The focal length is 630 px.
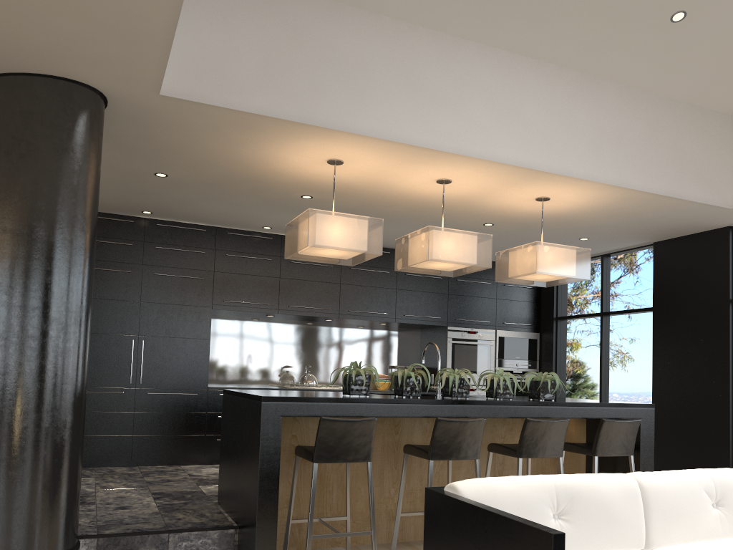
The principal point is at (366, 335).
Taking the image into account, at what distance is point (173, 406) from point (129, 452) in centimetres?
60

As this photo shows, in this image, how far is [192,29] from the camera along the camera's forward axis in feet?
11.9

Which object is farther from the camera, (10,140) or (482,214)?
(482,214)

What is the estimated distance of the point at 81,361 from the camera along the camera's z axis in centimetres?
344

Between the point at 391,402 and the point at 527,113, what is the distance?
2.33 m

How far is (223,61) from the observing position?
145 inches

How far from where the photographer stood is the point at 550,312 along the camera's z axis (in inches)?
323

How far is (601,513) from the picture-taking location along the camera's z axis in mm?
2747

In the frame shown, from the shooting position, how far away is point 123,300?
20.7 feet

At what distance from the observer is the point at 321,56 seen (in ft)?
12.9

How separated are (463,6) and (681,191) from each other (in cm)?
240

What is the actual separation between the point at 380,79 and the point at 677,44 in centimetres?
226

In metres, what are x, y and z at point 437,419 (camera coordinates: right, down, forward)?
(0.45, 0.53, 4.02)

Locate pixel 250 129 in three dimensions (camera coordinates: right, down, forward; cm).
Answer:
(-73, -130, 400)

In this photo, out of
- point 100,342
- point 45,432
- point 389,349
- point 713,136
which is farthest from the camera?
point 389,349

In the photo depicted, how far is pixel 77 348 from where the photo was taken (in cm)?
341

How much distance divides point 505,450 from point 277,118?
270cm

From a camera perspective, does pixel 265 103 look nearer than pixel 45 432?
No

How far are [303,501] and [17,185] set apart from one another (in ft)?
8.52

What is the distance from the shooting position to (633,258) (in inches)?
280

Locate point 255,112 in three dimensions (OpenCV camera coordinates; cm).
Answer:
(-66, -133, 375)

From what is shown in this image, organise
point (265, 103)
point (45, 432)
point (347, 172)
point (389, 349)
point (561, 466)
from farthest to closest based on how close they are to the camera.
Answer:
point (389, 349), point (347, 172), point (561, 466), point (265, 103), point (45, 432)

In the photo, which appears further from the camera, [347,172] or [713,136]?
[713,136]
